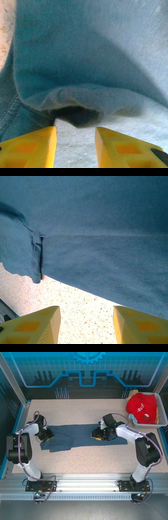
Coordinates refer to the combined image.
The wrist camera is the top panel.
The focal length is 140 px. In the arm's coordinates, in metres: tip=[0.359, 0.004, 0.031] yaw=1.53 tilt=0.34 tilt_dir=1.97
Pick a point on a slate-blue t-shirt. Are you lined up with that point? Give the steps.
Slate-blue t-shirt: pixel (102, 52)
Where the gripper would land: (71, 125)
Gap right in the picture ≈ 0.024 m
Gap up in the picture ≈ 0.052 m
Picture right, in the arm's axes = (cos(yaw), sin(yaw)) = (cos(1.53), sin(1.53)) = (0.041, 0.999)
Picture up, in the arm's axes = (-sin(yaw), cos(yaw)) = (-0.999, 0.041)
Move = gap right × picture right + gap up × picture up = 0.024 × (0.041, 0.999) + 0.052 × (-0.999, 0.041) = (-0.051, 0.026) m
Target = tip + move = (0.359, 0.004) + (-0.051, 0.026) = (0.308, 0.030) m
Distance to move = √((-0.051)² + 0.026²) = 0.057 m
Lined up (within 0.02 m)? 0.057 ≥ 0.02, so no
